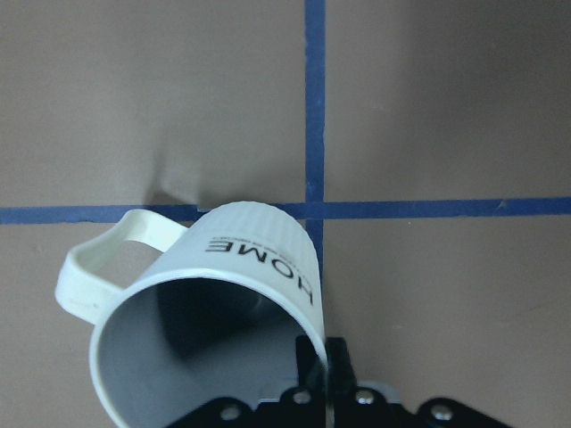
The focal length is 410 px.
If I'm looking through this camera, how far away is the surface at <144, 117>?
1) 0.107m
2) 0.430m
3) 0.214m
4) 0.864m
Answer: 3) 0.214m
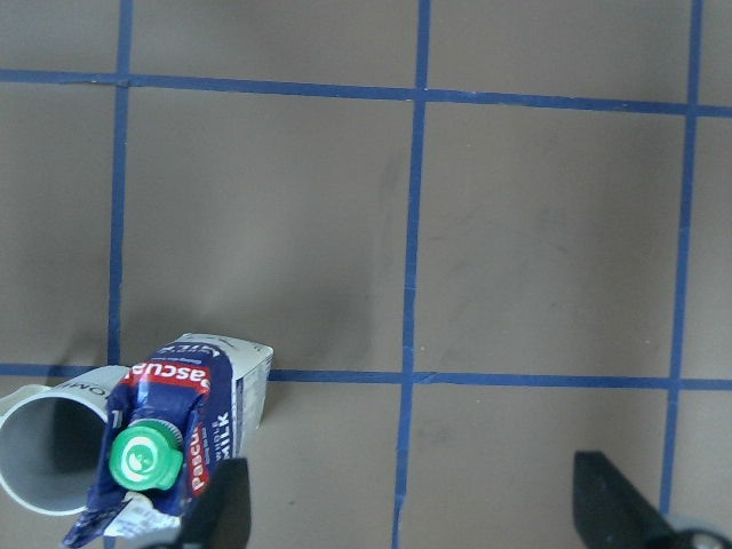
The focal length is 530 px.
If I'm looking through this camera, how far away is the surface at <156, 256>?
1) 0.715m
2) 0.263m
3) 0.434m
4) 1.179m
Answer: 3) 0.434m
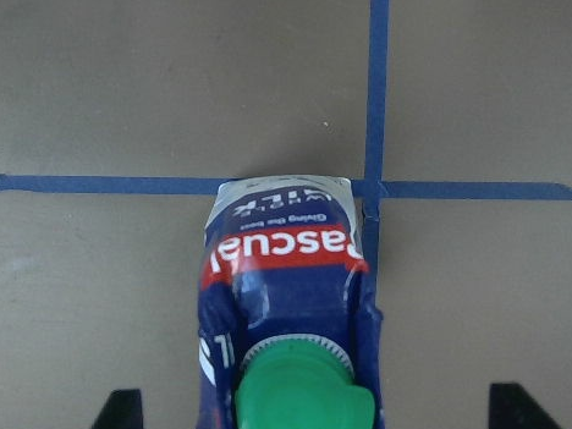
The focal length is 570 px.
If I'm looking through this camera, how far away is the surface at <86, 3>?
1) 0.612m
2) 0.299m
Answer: 2) 0.299m
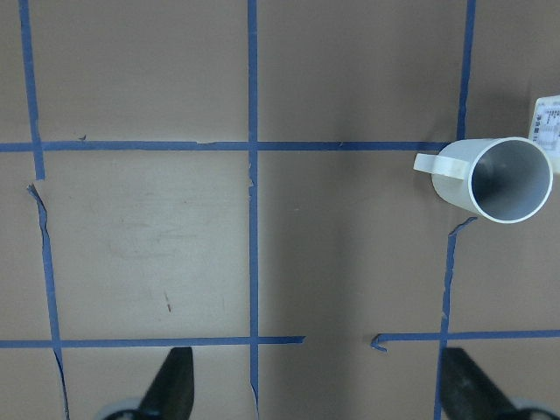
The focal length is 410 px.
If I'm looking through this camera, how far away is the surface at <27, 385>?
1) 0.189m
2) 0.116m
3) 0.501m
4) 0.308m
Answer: 3) 0.501m
